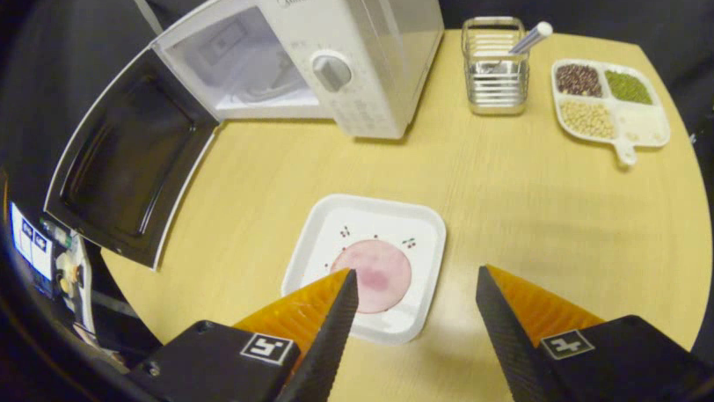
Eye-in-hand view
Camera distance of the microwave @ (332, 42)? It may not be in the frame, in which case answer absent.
20.3 centimetres.
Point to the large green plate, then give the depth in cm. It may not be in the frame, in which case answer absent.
absent
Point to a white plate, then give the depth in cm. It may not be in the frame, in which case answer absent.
(412, 230), 27.2 centimetres
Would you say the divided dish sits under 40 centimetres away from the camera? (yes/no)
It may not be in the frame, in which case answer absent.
Yes.
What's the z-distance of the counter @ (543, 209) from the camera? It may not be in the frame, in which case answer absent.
23.1 centimetres.
